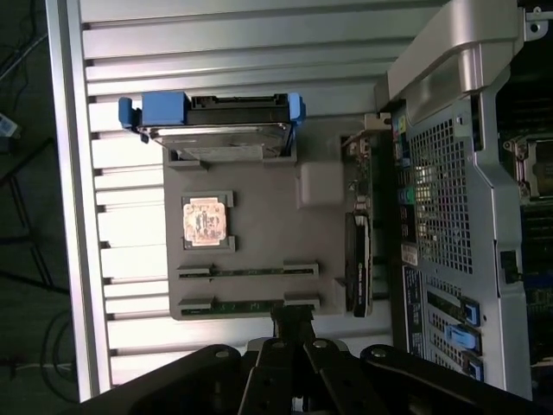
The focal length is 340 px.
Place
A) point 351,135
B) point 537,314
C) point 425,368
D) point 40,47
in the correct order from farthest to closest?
point 40,47 → point 537,314 → point 351,135 → point 425,368

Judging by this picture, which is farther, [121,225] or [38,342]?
[38,342]

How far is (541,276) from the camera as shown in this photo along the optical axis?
14.02 inches

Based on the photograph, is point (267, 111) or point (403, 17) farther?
point (403, 17)

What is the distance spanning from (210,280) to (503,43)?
30.2 cm

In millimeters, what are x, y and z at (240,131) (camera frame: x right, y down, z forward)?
(-23, -52, 221)

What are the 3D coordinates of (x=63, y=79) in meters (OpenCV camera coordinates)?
(-0.232, -0.144, 0.368)

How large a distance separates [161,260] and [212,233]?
7.1 cm

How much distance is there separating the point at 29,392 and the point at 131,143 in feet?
4.508

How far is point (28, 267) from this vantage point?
46.93 inches

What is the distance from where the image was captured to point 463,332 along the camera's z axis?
23.9 cm

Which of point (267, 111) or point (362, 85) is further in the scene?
point (362, 85)

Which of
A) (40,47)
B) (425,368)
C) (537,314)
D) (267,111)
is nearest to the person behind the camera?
(425,368)

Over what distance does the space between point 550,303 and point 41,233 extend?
4.580 ft

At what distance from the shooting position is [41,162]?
118.9cm

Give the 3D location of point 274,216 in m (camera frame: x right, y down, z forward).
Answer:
(-0.001, 0.005, 0.363)

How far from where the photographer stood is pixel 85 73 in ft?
1.218

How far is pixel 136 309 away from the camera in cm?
37.3

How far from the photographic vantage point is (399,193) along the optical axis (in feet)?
1.155

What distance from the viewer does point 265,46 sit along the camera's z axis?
373 mm

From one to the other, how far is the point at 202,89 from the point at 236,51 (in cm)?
5.6

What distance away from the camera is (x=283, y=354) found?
0.099m

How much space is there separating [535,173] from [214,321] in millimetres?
375
